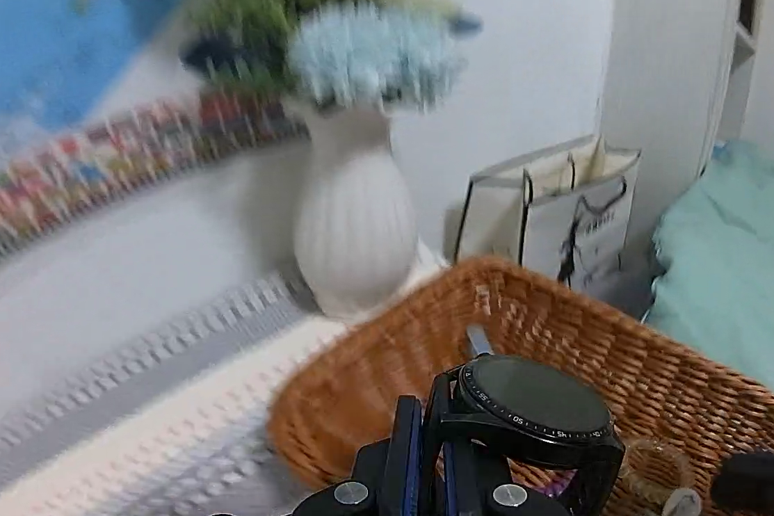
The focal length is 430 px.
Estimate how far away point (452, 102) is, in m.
0.43
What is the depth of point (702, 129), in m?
0.57
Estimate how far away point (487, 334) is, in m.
0.29
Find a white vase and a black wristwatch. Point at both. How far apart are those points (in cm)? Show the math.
White vase: at (357, 226), depth ≈ 27.3 cm
Black wristwatch: at (535, 414), depth ≈ 10.3 cm
Difference in the image plane ≈ 10.6 cm
Depth difference = 27.3 − 10.3 = 17.0 cm
Distance = √(difference in the image plane² + depth difference²) = √(10.6² + 17.0²) = 20.0 cm
